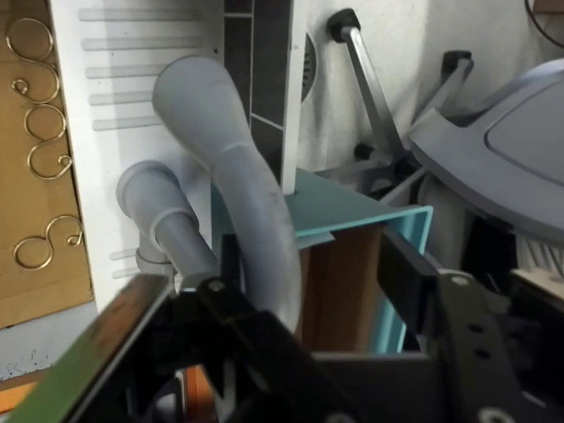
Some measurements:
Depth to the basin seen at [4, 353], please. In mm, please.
407 mm
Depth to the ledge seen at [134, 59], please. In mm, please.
309 mm
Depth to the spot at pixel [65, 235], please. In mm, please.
440 mm
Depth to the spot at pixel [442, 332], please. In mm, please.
106 mm
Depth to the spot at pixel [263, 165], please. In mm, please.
166 mm
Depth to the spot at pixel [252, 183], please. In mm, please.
158 mm
